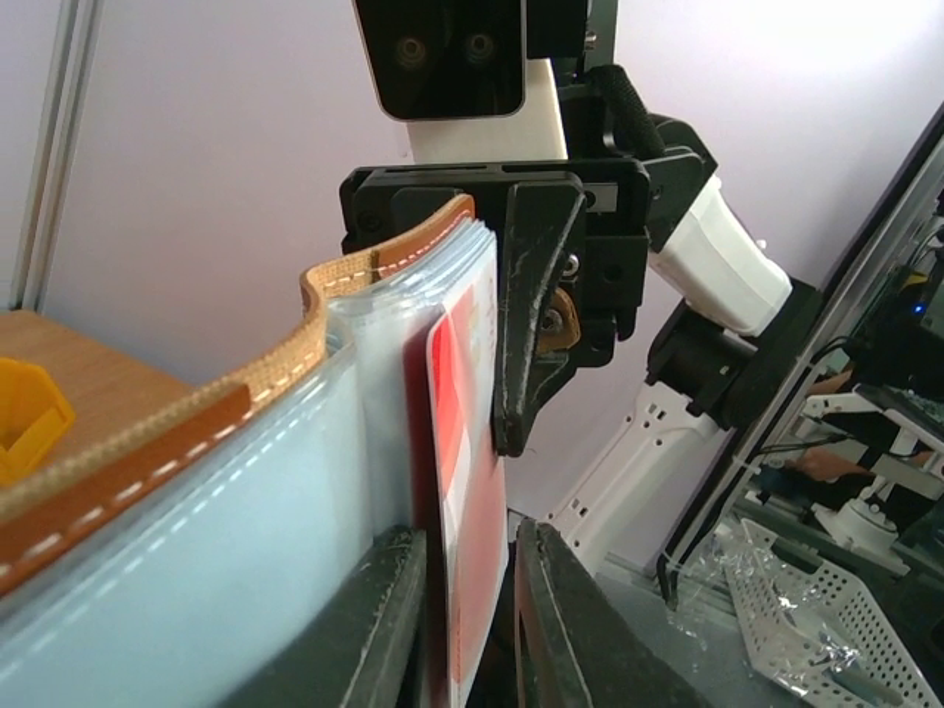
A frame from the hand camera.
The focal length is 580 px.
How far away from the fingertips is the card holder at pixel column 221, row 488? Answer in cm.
~5.5cm.

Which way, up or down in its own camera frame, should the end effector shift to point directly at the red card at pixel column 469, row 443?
Up.

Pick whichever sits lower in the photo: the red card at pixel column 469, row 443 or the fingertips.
The fingertips.

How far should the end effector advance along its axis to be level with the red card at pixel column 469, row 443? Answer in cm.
~1.4cm.

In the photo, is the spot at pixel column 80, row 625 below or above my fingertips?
Below.

